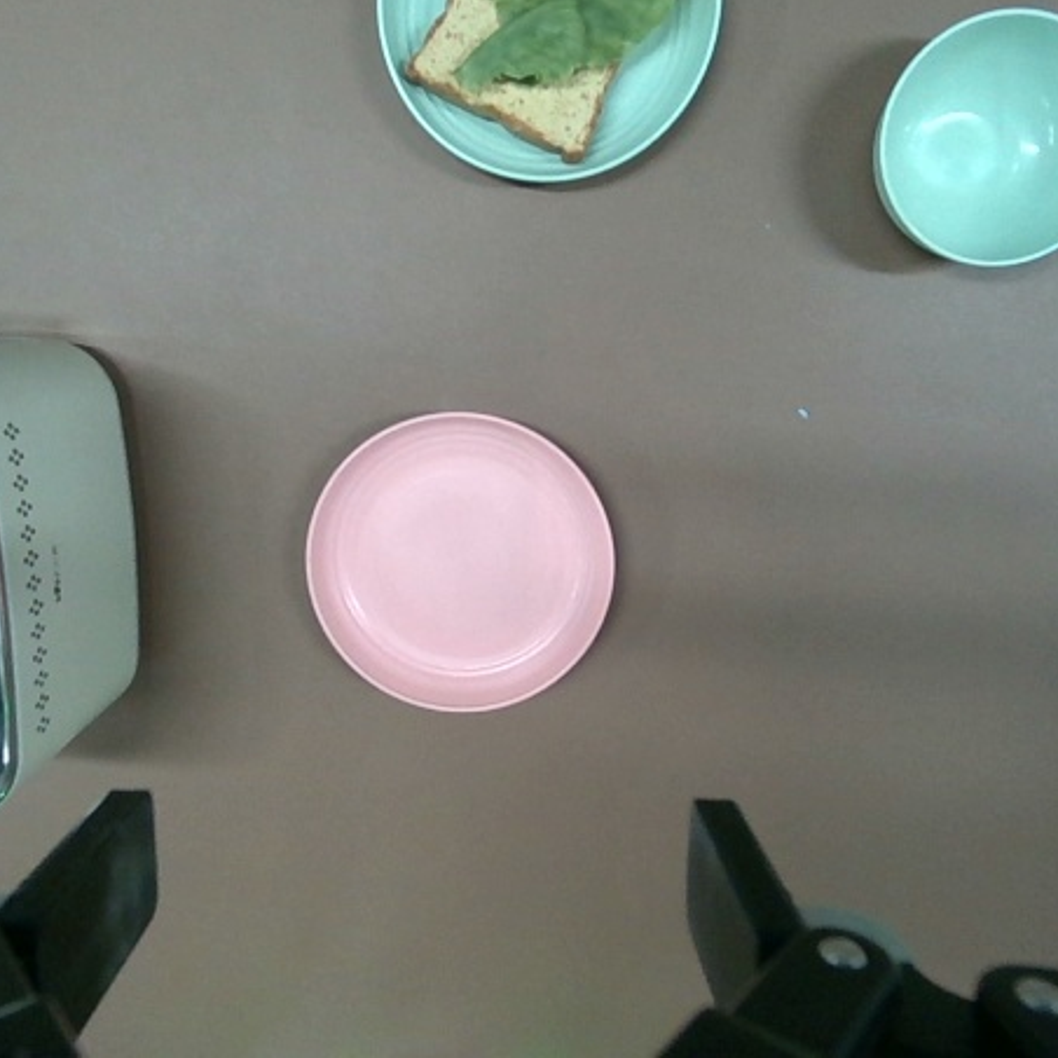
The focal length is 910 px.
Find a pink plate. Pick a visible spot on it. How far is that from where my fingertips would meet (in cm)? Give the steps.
Where the fingertips would meet: pixel (423, 849), depth ≈ 16.4 cm
Pink plate: pixel (462, 558), depth ≈ 60.6 cm
Ahead = object depth - fingertip depth = 60.6 - 16.4 = 44.2 cm
Right of the fingertips ≈ -0.2 cm
Down from the fingertips ≈ -2.8 cm
Total distance = √(ahead² + right² + down²) = √(44.2² + (-0.2)² + (-2.8)²) = 44.3 cm
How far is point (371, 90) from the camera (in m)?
0.56
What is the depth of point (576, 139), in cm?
54.1
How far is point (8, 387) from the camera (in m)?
0.48
